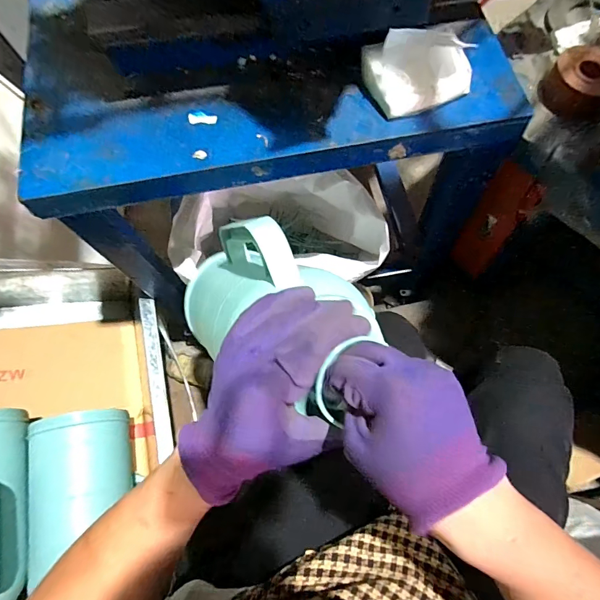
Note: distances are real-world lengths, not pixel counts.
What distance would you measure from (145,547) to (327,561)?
17.1cm

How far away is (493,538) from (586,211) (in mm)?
564

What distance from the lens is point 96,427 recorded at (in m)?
0.700

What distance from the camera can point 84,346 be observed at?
2.922 ft

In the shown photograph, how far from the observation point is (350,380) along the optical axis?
22.8cm

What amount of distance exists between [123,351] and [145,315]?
0.542 feet

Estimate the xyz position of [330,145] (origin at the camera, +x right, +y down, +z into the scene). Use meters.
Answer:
(0.041, -0.193, 0.487)

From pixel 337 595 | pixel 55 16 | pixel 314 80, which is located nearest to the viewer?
pixel 337 595

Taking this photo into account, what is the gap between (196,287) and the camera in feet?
1.773

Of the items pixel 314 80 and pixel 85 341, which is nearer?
pixel 314 80

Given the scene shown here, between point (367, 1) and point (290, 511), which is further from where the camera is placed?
point (367, 1)

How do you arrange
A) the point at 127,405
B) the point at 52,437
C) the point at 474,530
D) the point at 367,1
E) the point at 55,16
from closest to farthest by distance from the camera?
the point at 474,530 < the point at 367,1 < the point at 55,16 < the point at 52,437 < the point at 127,405

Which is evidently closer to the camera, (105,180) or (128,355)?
(105,180)

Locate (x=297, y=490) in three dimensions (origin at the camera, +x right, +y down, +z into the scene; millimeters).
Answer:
(-1, 209, 408)

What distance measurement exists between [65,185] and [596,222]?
0.740m

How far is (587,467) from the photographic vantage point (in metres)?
0.812

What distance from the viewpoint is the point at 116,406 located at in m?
0.854

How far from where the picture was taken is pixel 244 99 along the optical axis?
1.778 feet

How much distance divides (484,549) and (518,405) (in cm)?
28.5

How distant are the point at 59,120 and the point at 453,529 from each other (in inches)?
24.31

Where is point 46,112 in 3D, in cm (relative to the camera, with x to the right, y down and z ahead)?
(-31.7, -23.6, 52.5)

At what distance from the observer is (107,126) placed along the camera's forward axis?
1.713ft

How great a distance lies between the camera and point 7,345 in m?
0.832
